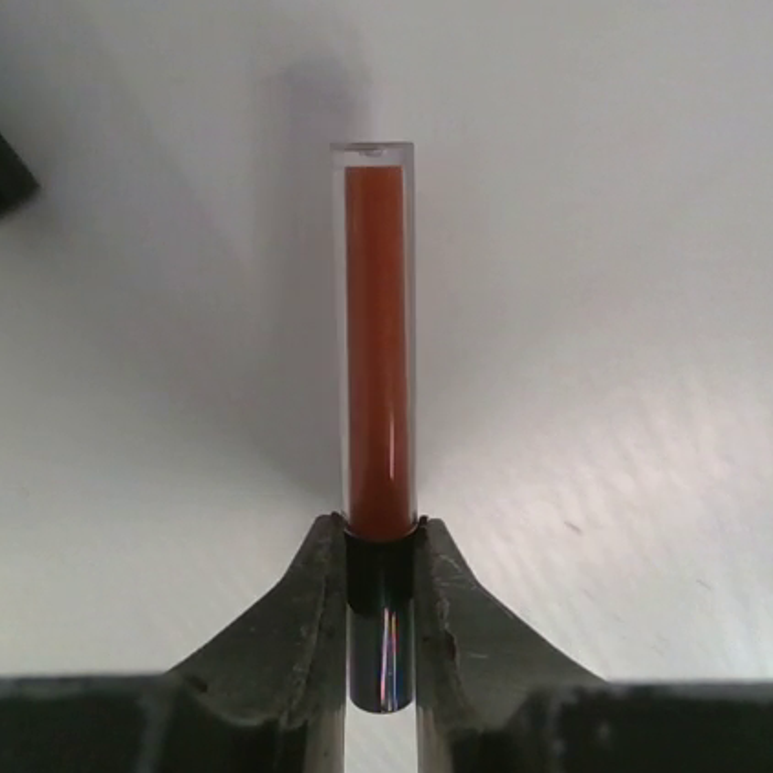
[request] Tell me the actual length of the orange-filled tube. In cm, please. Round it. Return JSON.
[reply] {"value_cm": 7}
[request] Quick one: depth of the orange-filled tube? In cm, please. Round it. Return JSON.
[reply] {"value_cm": 12}
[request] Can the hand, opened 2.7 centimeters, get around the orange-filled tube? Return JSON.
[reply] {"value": true}
